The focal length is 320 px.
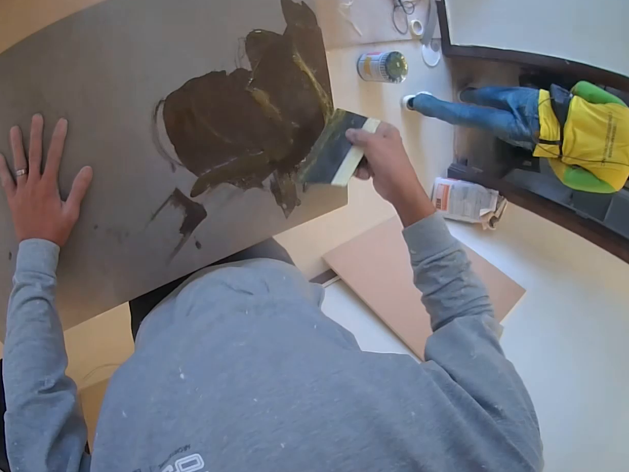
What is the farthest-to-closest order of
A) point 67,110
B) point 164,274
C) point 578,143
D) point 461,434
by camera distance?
point 578,143, point 164,274, point 67,110, point 461,434

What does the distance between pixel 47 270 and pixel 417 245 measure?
499 mm

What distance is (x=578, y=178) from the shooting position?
1.097m

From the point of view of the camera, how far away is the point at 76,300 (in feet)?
1.277

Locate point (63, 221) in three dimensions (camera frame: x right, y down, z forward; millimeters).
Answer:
(-338, -20, 325)

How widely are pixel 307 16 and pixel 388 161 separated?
0.270 m

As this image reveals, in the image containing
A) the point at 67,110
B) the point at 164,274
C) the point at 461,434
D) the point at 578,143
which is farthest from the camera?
the point at 578,143

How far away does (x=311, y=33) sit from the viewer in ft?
1.383

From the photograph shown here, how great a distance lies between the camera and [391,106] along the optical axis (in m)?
1.658

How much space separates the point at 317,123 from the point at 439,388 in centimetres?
42.5

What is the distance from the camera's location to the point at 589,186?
1077 millimetres

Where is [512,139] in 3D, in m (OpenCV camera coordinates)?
(0.999, -0.480, 1.296)

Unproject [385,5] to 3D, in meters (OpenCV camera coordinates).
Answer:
(0.395, -1.226, 1.314)

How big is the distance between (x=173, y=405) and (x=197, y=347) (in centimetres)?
8.4

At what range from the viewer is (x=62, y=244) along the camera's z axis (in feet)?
1.101

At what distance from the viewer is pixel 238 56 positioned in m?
0.387

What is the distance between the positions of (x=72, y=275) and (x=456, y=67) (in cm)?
221.5

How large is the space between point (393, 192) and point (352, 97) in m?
1.239

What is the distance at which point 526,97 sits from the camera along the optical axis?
1.205 meters

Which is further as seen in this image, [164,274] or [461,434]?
[164,274]

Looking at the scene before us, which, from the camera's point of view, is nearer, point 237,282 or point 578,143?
point 237,282

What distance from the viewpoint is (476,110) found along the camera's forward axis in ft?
4.831
